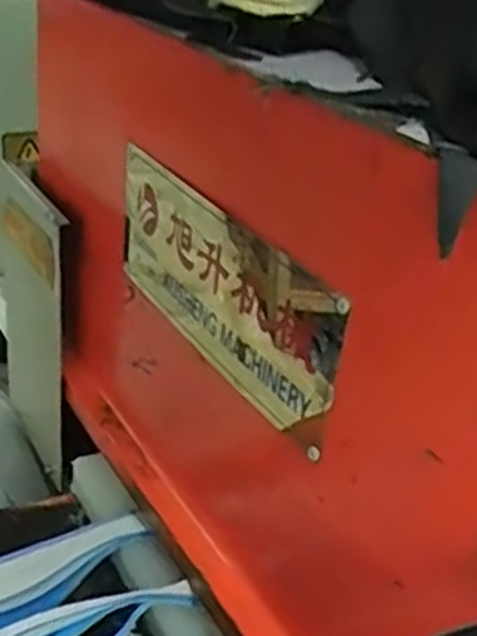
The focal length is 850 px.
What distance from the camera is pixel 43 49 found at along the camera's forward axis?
79.6cm

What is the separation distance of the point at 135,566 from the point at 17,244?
0.365 meters

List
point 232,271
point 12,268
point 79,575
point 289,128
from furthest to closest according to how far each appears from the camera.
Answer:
point 12,268, point 79,575, point 232,271, point 289,128

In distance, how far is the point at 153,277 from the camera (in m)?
0.651

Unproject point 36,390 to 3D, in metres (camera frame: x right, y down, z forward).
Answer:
(-0.228, 0.081, 0.941)

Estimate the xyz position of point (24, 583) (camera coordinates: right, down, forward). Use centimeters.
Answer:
(-16.5, 20.5, 63.1)

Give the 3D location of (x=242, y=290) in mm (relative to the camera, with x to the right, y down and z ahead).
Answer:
(2, -16, 525)

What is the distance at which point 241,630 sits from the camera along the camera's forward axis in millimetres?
551

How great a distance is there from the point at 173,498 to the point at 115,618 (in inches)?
4.75

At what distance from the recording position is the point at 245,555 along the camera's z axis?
2.088 ft

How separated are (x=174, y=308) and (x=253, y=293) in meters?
0.120

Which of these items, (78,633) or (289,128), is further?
(78,633)

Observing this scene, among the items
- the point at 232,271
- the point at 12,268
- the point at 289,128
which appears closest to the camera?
the point at 289,128

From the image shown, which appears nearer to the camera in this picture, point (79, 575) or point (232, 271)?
point (232, 271)

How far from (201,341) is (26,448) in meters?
0.485

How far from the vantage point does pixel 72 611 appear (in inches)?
22.05

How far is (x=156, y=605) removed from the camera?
0.593 meters

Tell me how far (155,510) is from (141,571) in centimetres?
6.2

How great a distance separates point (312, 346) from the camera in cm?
46.3

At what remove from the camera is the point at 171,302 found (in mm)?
629

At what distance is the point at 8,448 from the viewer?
0.978 meters

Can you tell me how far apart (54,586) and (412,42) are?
1.502 feet
